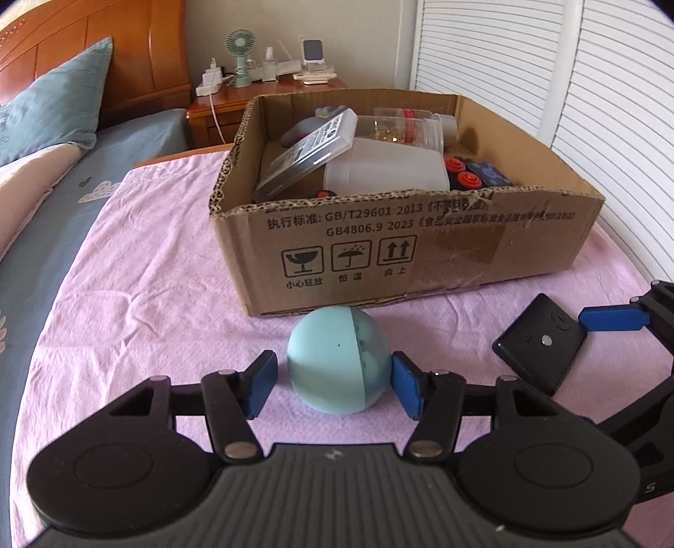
<question>Find the light blue egg-shaped ball in the camera frame (x forward, y left, z up) and report its coordinates in meters.</question>
<answer>(0.135, -0.003, -0.035)</answer>
